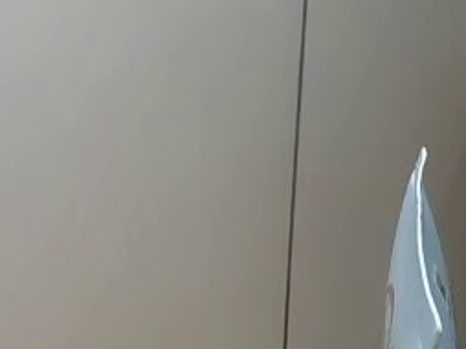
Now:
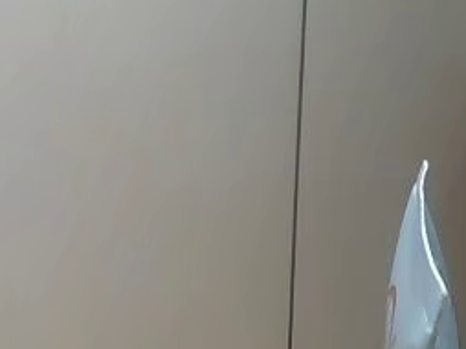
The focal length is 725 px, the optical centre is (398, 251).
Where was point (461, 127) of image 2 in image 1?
[459, 131]
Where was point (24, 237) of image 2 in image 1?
[20, 234]
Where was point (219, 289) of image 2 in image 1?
[215, 289]
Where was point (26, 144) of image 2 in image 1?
[24, 140]
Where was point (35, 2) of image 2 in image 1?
out of view
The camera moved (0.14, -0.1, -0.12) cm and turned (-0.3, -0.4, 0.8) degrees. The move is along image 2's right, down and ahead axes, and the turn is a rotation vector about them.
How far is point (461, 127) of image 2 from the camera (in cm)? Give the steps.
In image 1: (459, 131)
Lens distortion: small
Without the rotation = (459, 131) rotated by (0.3, 0.4, -0.8) degrees = (462, 126)
Shift in x = 462 - 461 = 1 px, too small to triangulate
Estimated depth ≈ 83.9 cm
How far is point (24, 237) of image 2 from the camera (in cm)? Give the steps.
In image 1: (20, 234)
Lens distortion: small
Without the rotation = (20, 234) rotated by (0.3, 0.4, -0.8) degrees = (26, 235)
Shift in x = 26 - 24 = 2 px, too small to triangulate
Estimated depth ≈ 36.6 cm
